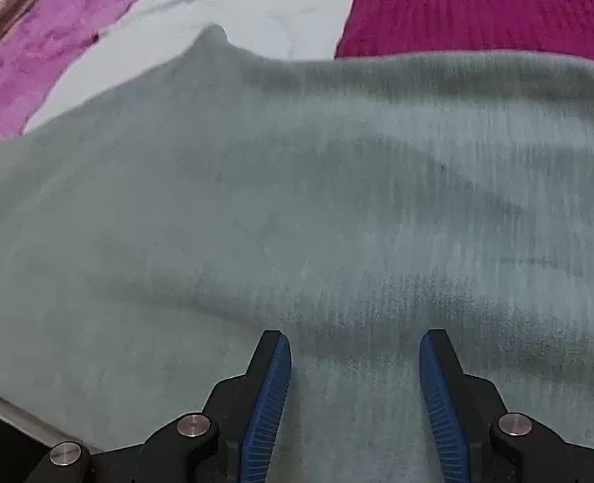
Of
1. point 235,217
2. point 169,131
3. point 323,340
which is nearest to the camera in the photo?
point 323,340

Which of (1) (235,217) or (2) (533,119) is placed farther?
(1) (235,217)

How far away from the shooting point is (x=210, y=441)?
0.077 metres

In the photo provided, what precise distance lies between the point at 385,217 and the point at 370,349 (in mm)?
46

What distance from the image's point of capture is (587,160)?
12.6 centimetres

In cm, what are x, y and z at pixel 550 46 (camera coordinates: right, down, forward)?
(12.0, -9.5, 17.0)

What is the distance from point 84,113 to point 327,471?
0.857 feet

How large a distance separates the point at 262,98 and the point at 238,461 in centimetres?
16.3

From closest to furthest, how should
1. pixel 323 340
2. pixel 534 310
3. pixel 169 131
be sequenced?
pixel 534 310
pixel 323 340
pixel 169 131

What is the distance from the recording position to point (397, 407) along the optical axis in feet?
0.401

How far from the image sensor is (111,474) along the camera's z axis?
71 millimetres

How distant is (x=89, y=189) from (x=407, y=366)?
18.9 centimetres

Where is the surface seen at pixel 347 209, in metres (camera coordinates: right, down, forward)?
(0.018, -0.011, 0.155)

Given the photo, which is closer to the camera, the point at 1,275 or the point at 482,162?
the point at 482,162

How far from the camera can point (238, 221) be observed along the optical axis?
0.562 ft

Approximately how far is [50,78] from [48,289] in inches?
11.32

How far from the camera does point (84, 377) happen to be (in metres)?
0.166

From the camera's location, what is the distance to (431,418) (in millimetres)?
107

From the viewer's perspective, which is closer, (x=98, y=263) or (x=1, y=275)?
(x=98, y=263)

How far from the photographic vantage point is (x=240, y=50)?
21.5cm

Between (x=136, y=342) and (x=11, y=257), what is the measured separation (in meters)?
0.129

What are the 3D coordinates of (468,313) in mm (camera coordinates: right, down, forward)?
(51, 22, 123)

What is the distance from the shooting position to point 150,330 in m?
0.164
